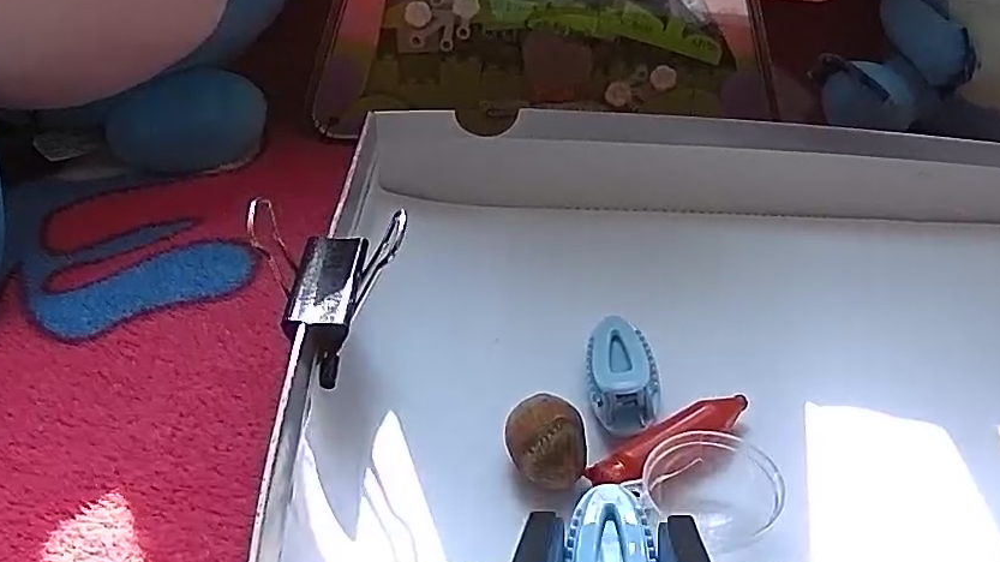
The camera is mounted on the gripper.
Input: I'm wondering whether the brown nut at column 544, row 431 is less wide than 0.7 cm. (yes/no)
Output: no
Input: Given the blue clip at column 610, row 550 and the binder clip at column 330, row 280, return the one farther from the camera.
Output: the binder clip
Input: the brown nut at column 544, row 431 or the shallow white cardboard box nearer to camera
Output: the brown nut
